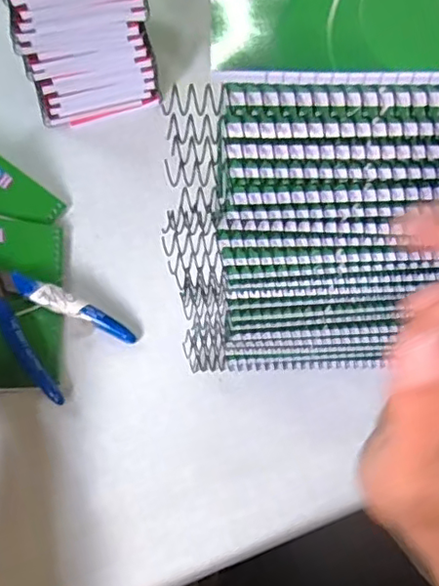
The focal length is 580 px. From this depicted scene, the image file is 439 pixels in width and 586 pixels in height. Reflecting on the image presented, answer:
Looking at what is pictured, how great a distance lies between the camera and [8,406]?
405 mm

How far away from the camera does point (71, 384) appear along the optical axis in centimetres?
41.4

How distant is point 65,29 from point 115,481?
1.078 feet

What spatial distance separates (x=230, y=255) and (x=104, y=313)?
162mm

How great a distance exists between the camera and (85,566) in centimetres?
35.6

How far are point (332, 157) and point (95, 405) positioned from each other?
247mm

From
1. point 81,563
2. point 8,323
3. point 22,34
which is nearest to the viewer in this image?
point 81,563

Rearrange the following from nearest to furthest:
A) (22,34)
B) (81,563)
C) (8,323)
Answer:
(81,563) → (8,323) → (22,34)

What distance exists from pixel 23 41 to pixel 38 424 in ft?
0.93

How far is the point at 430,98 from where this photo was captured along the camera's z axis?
0.23 metres

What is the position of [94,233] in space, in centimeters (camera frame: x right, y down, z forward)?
(-9.9, -4.6, 47.8)

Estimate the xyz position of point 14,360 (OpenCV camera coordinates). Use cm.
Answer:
(-13.9, 4.7, 40.6)

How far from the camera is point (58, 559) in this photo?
36.0 cm

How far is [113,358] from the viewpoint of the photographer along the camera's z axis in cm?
42.0

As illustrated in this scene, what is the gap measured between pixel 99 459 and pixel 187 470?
6.0cm

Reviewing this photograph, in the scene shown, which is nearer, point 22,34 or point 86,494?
point 86,494

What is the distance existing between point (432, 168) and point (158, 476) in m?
0.25

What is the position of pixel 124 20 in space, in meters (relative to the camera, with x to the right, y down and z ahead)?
(-0.070, -0.202, 0.457)

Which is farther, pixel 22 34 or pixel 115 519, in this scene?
pixel 22 34

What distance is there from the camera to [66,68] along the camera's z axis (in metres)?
0.48

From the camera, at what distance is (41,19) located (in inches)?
17.41

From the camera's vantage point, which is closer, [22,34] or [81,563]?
[81,563]

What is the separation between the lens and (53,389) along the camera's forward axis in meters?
0.40
